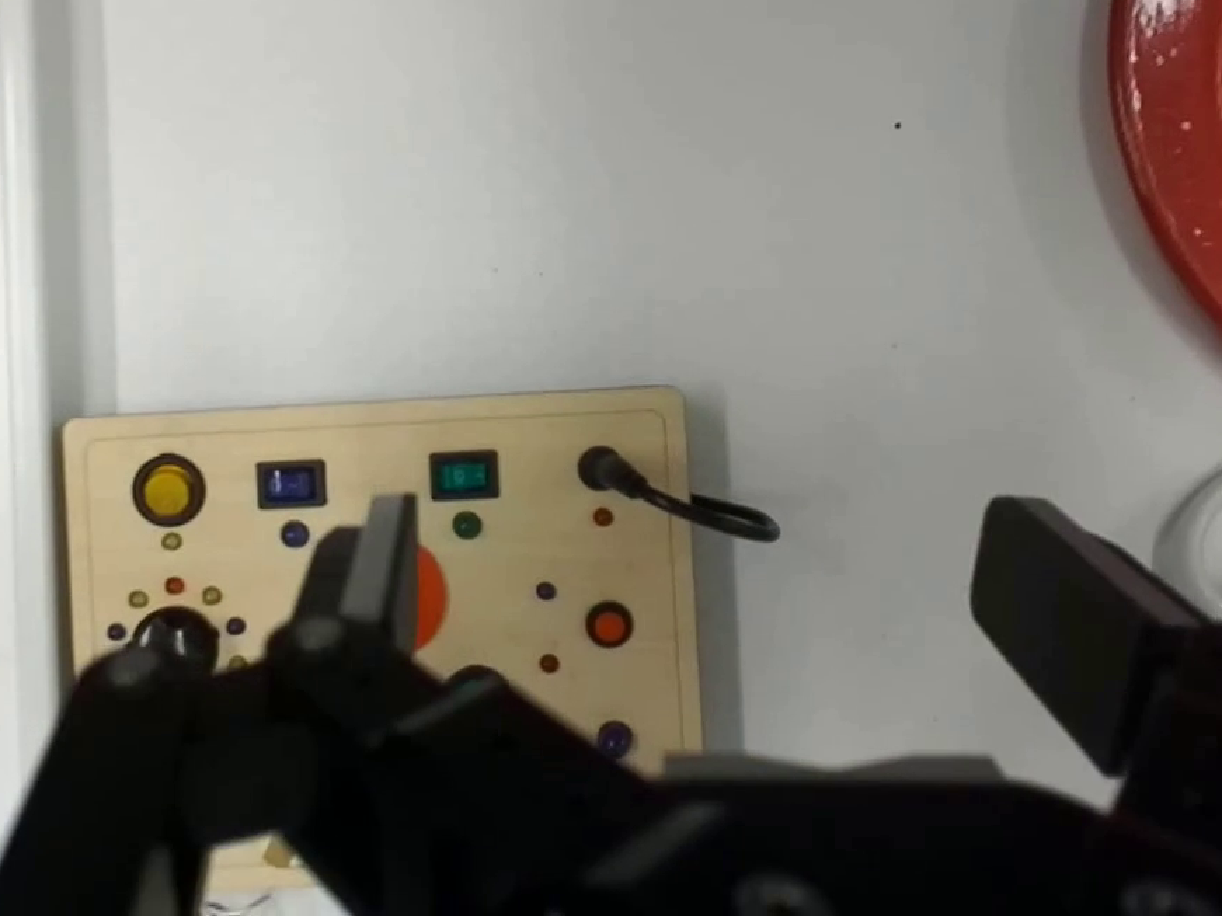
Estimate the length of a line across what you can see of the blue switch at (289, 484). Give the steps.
Real size ≈ 2.2 cm
Endpoints: (258, 487), (325, 482)
Size in pixels = √((325 - 258)² + (487 - 482)²) = 67 px
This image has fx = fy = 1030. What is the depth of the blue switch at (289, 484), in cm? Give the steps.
Distance from the camera = focal length · real size / size in pixels = 1030 · 2.2 / 67 = 33.8 cm
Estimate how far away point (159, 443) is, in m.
0.331
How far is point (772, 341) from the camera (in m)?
0.345
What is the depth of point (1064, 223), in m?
0.341
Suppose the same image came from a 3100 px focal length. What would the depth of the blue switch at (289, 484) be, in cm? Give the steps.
Distance from the camera = focal length · real size / size in pixels = 3100 · 2.2 / 67 = 101.8 cm
